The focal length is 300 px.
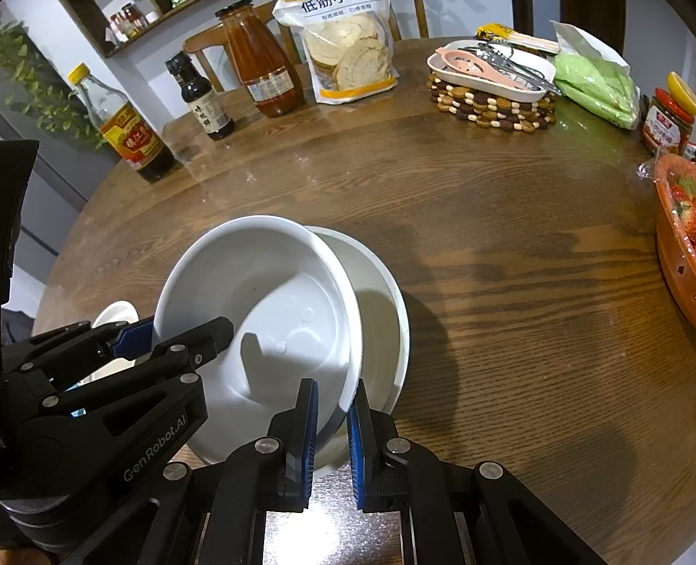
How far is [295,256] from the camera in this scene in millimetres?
147

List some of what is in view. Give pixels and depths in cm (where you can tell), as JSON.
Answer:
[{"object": "flour bag", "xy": [347, 38]}, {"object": "brown wooden round worktop", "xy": [507, 278], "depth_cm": 18.9}]

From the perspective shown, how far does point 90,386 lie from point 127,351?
0.179 feet

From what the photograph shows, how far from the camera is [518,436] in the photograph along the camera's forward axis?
0.457 feet

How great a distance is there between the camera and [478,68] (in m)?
0.262

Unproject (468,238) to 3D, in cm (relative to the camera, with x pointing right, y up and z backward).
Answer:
(8.9, 3.4, -21.0)

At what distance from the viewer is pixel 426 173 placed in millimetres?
252

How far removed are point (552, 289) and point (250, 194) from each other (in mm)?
286

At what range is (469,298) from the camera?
188mm

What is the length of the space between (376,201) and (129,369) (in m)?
0.215

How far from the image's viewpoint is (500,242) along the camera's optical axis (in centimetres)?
20.3

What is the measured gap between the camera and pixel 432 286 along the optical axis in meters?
0.199

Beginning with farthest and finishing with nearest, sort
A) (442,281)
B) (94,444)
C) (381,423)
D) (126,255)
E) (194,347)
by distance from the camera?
(126,255)
(442,281)
(194,347)
(381,423)
(94,444)

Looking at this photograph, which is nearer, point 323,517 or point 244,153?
point 323,517

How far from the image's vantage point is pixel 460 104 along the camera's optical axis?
27.7 centimetres

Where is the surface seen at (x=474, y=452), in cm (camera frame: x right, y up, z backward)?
(7.4, -9.5, -14.2)

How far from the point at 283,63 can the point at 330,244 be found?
31.1 centimetres

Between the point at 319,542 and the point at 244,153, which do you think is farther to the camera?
the point at 244,153
